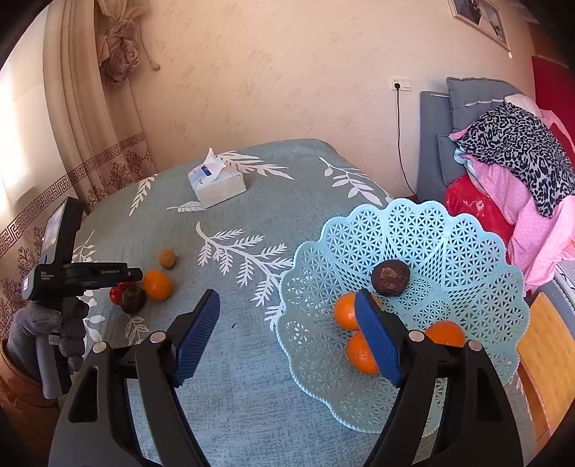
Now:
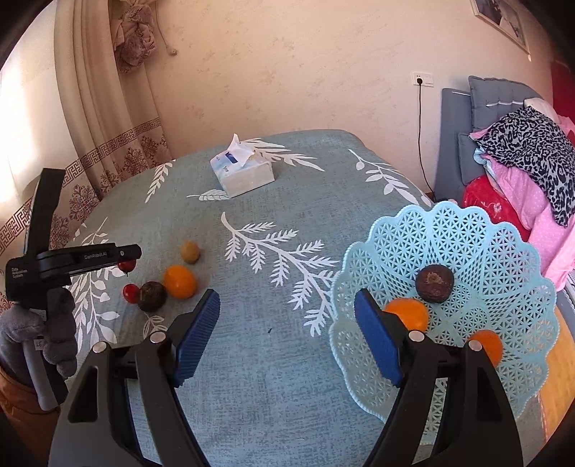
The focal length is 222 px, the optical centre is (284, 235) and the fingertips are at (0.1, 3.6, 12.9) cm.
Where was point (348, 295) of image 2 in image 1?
[299, 290]
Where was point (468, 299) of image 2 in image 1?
[428, 292]
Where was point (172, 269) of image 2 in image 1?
[151, 274]
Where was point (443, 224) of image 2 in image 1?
[399, 221]
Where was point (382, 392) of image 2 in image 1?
[332, 380]
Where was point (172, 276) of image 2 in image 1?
[151, 281]
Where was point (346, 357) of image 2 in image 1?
[293, 346]
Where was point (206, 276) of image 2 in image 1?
[181, 280]
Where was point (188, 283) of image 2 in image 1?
[164, 287]
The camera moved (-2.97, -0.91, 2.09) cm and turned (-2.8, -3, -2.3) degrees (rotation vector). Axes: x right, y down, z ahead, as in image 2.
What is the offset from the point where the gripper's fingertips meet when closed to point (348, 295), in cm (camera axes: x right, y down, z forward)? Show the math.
Same point in image 1: (299, 290)
Lens distortion: too large to triangulate
Depth ≈ 16.4 cm
Right of the camera ≈ 5.0 cm
Down from the camera ≈ 4.7 cm
Offset = (right, down, depth) - fingertips = (5.0, 4.7, 16.4) - (0.1, 3.6, 12.9) = (4.9, 1.1, 3.5) cm
Is that point where the fingertips would close? no
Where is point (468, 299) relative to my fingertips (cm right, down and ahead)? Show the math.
Same point in image 1: (428, 292)
Lens distortion: too large to triangulate
Depth ≈ 15.4 cm
Right of the camera ≈ 17.9 cm
Down from the camera ≈ 6.2 cm
Offset = (right, down, depth) - fingertips = (17.9, 6.2, 15.4) - (0.1, 3.6, 12.9) = (17.8, 2.6, 2.5) cm
Is that point where the fingertips would close? no
